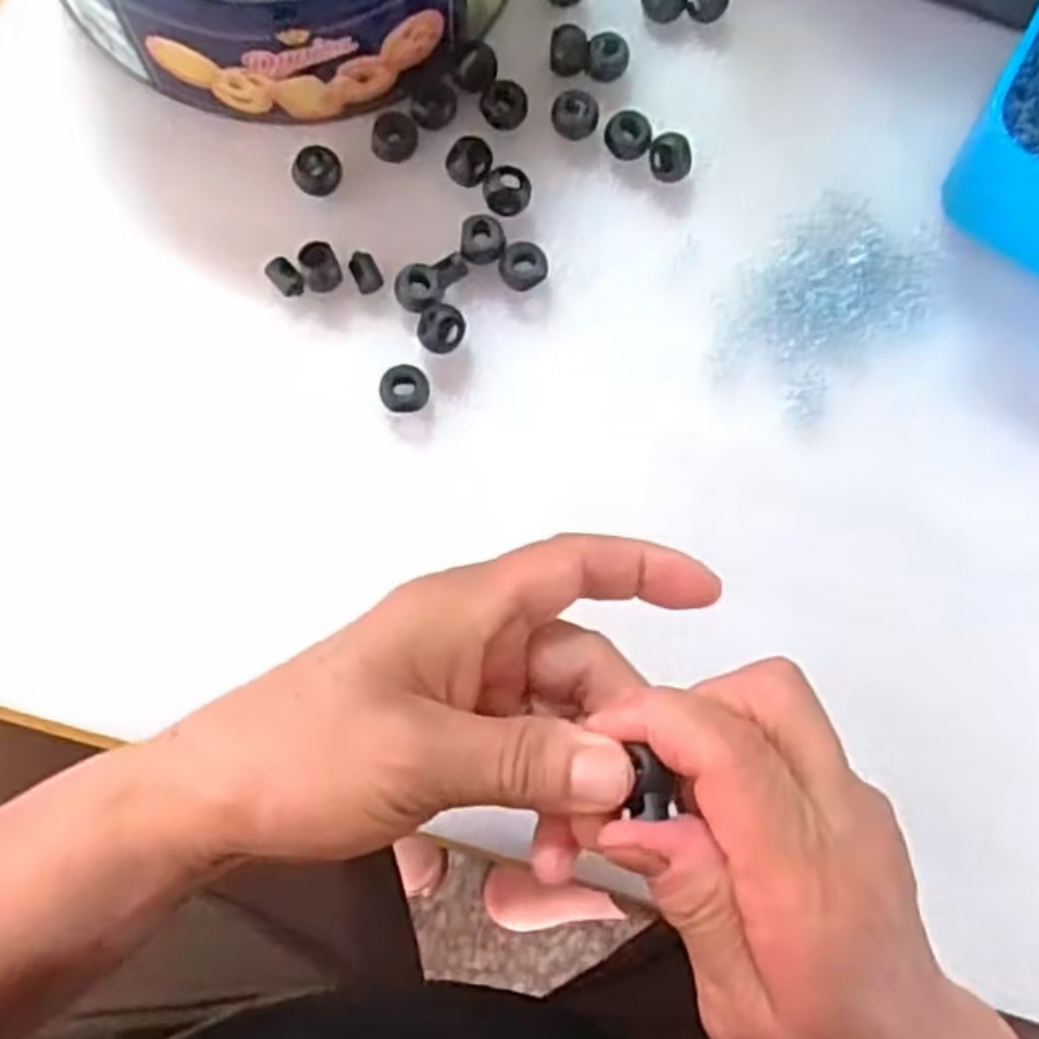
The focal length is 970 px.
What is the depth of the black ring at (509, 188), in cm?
36.2
